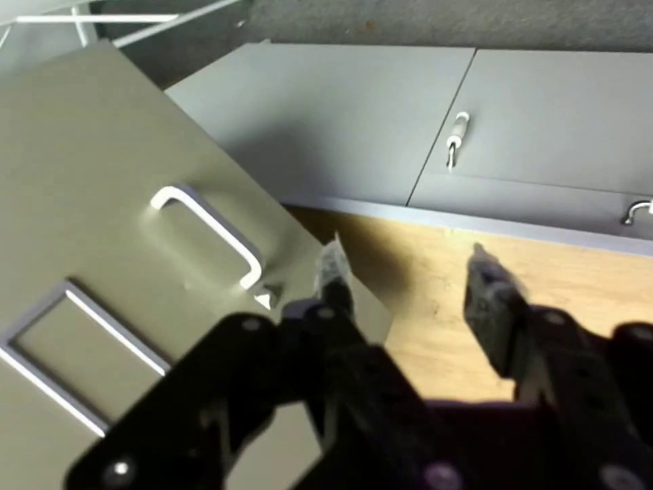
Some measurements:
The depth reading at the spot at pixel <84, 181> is 34 centimetres.
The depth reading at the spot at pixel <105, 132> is 36 centimetres.
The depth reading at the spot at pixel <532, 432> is 9 centimetres.
